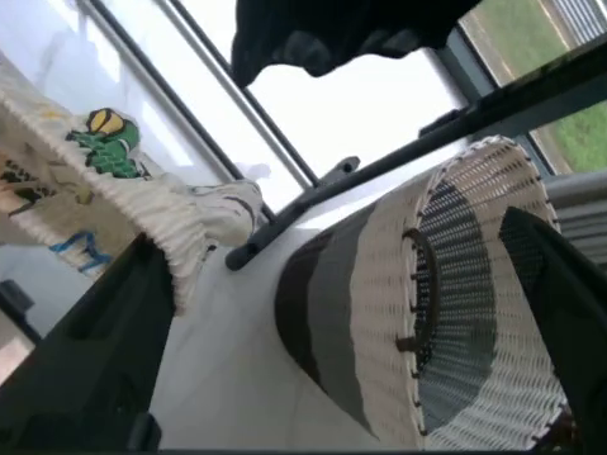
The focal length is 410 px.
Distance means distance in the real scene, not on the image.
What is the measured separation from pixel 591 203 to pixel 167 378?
1.079 m

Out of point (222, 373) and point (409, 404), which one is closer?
point (409, 404)

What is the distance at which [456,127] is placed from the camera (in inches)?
23.10

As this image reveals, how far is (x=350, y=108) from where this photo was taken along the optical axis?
105.2cm

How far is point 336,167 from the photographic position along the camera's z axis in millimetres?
942

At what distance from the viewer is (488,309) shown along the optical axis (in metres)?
0.802

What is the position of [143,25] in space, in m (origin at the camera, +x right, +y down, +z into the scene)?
(-0.341, -0.430, 0.876)

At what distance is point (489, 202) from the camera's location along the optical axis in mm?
786

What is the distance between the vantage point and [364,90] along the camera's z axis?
106.9cm

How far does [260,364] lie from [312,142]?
528 mm

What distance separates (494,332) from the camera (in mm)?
783

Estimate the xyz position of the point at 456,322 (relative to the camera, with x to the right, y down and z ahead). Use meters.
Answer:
(0.323, 0.200, 0.858)

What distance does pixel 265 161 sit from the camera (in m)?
0.947

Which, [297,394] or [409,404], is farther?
[297,394]

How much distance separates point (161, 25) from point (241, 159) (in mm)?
332

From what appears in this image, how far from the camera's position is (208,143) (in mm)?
890

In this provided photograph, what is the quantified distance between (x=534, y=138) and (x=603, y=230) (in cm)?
38.0

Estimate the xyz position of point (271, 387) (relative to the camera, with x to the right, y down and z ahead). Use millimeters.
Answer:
(-69, 343, 888)

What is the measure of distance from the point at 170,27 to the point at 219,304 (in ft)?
2.007

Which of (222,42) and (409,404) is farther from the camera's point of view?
(222,42)

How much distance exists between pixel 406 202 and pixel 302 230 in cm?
42.1
